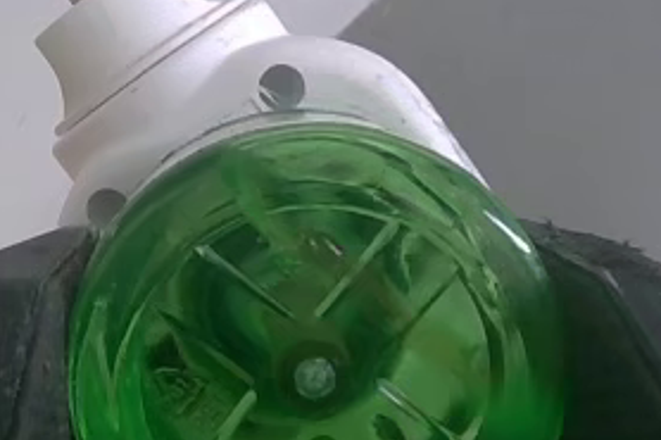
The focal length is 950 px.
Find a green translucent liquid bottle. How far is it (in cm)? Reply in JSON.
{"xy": [312, 348], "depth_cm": 8.4}
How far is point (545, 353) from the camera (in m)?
0.081
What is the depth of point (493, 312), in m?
0.081
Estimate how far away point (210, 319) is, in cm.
8.5
